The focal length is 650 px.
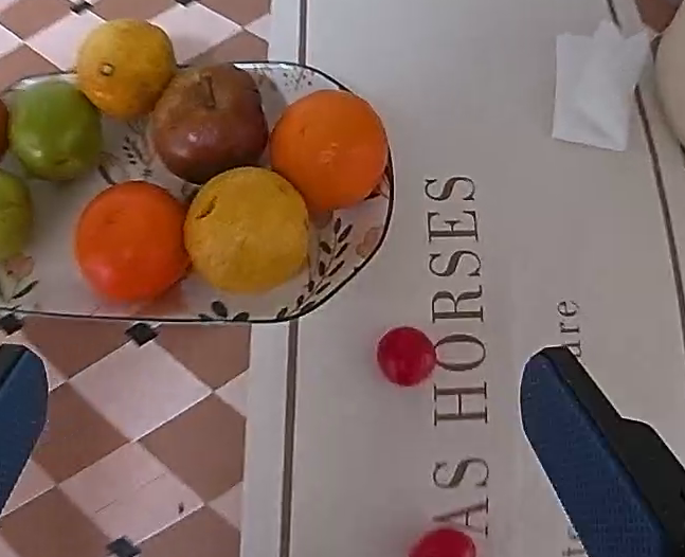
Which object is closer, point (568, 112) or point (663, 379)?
point (663, 379)

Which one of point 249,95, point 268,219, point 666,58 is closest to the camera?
point 268,219

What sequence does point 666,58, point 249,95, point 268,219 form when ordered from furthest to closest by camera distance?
point 666,58
point 249,95
point 268,219

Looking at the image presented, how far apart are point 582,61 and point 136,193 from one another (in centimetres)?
27.9

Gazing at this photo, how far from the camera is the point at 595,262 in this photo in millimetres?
358

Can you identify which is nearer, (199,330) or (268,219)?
(268,219)

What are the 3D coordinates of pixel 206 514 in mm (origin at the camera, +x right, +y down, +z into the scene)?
(-66, 123, 317)

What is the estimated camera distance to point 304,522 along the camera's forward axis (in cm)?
31.6

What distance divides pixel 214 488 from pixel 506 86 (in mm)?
294

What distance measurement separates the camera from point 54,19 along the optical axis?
1.378 feet

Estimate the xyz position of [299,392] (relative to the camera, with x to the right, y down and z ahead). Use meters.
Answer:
(-0.022, 0.060, 0.337)

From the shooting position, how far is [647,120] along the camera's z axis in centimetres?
38.6

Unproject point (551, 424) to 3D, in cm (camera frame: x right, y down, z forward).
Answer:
(3.6, 2.6, 10.8)

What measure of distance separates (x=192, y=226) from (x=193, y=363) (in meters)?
0.082

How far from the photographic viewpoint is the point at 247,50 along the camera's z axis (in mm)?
406

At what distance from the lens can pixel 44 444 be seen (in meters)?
0.326

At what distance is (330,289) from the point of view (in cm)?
32.4

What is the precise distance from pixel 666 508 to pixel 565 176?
32.5cm

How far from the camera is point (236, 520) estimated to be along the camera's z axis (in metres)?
0.316

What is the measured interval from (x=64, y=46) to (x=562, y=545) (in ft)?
1.467

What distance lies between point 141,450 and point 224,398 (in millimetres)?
53

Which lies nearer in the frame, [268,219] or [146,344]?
[268,219]

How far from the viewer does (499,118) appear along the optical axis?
0.387 meters
